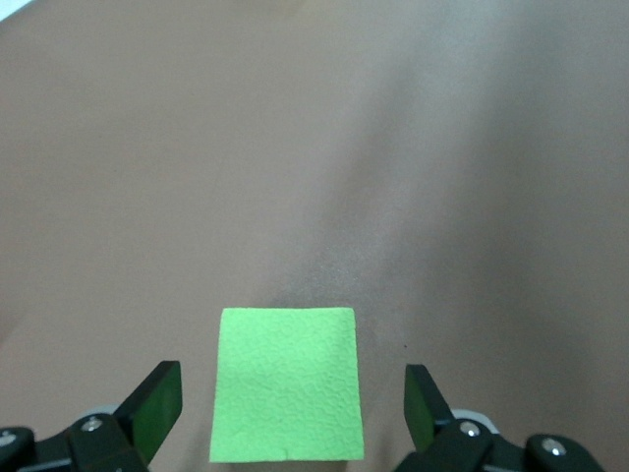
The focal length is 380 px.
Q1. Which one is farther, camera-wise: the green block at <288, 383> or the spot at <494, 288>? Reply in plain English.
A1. In this photo, of the green block at <288, 383> and the spot at <494, 288>, the more distant one is the spot at <494, 288>.

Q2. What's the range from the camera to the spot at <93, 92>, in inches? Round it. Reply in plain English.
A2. In this image, the depth of the spot at <93, 92> is roughly 12 inches.

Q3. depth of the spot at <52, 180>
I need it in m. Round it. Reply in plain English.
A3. The depth of the spot at <52, 180> is 0.27 metres.

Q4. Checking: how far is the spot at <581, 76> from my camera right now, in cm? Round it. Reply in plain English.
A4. The distance between the lens and the spot at <581, 76> is 33 centimetres.

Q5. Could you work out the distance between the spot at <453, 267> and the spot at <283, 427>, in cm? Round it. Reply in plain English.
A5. A string stretched from the spot at <453, 267> to the spot at <283, 427> would measure 15 centimetres.

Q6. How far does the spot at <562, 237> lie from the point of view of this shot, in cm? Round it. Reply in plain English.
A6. The spot at <562, 237> lies at roughly 25 centimetres from the camera.

